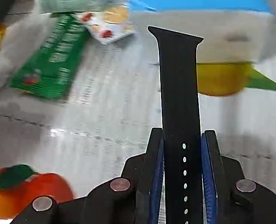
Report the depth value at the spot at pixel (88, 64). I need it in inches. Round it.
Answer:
8 inches
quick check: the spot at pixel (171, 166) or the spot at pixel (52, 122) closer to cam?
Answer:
the spot at pixel (171, 166)
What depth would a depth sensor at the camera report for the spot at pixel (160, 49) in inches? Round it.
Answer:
5 inches
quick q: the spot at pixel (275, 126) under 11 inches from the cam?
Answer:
yes
